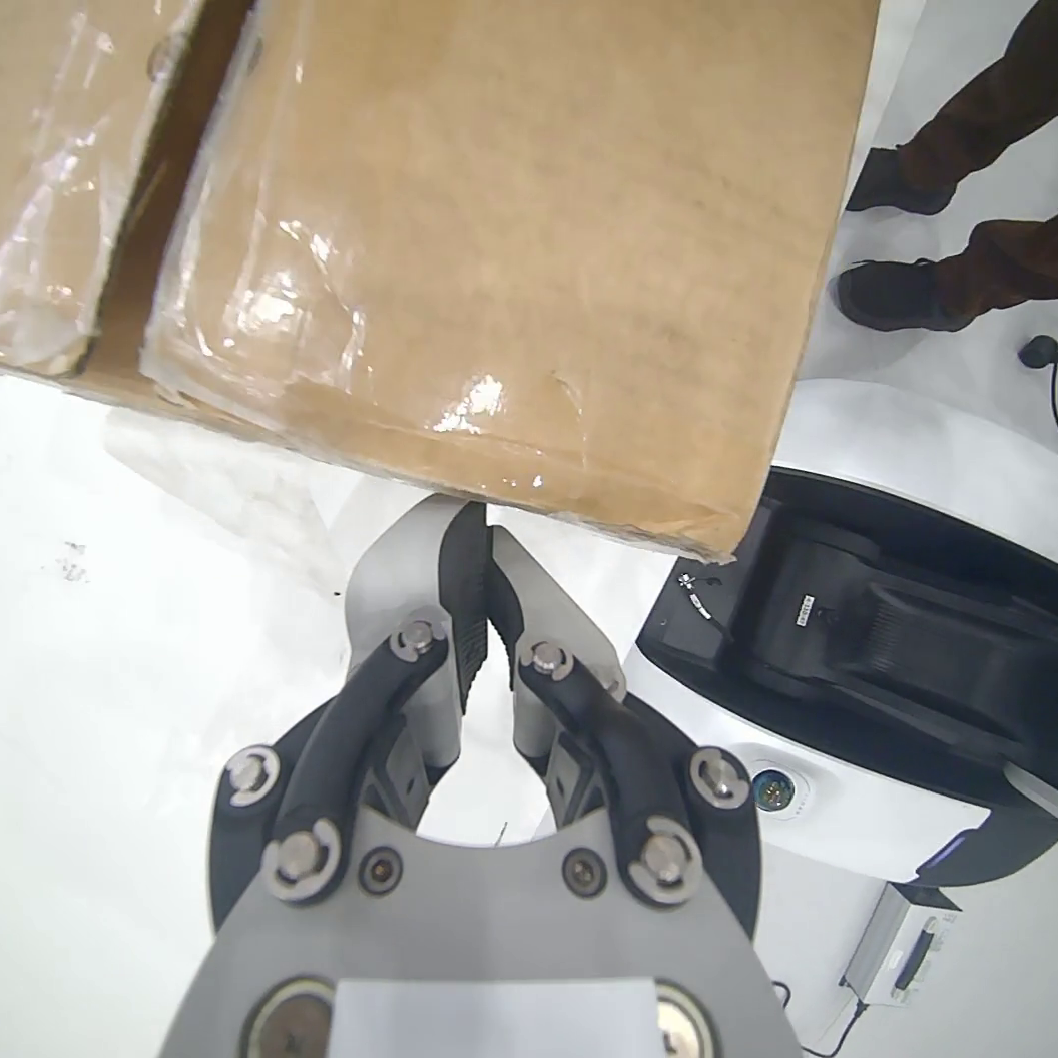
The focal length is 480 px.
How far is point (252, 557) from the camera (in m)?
0.270
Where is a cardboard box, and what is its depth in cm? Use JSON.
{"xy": [510, 251], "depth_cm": 9.1}
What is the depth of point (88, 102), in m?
0.092
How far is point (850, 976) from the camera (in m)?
0.876
